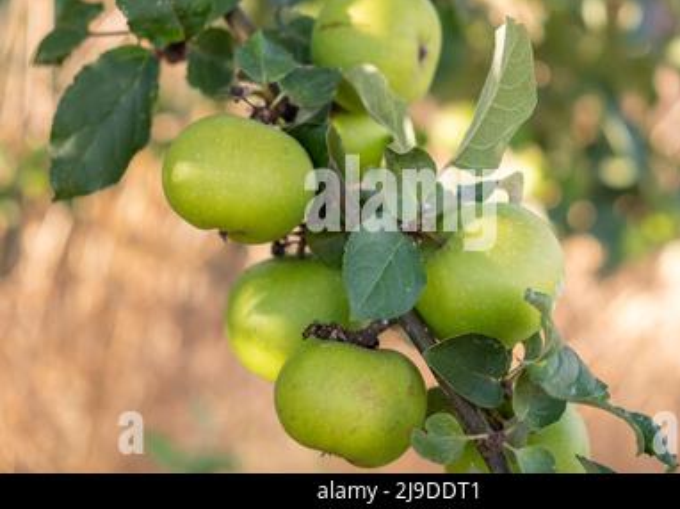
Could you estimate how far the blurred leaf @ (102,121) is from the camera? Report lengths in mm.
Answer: Roughly 908 millimeters from the viewpoint.
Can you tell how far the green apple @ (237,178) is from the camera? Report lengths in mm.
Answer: Estimated at 782 millimeters.
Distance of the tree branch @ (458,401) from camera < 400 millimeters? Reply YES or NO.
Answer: NO
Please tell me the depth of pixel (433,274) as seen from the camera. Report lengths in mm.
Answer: Maybe 780 millimeters.
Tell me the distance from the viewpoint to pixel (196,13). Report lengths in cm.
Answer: About 88.1 centimeters.
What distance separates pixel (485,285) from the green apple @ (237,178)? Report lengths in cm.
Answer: That's roughly 11.4 centimeters.
